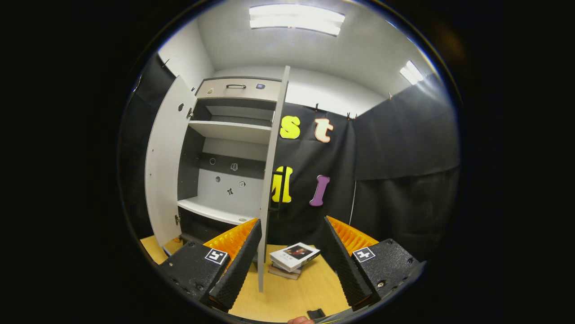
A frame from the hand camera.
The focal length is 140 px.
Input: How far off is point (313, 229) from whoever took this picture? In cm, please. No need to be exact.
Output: It's 103 cm away.
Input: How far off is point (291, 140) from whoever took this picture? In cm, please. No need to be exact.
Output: It's 101 cm away.
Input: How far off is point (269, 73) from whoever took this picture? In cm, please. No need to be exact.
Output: It's 101 cm away.
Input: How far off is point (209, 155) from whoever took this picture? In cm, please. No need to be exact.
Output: It's 74 cm away.
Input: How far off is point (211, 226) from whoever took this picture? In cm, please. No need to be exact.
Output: It's 72 cm away.
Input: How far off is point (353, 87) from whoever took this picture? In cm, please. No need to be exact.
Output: It's 111 cm away.
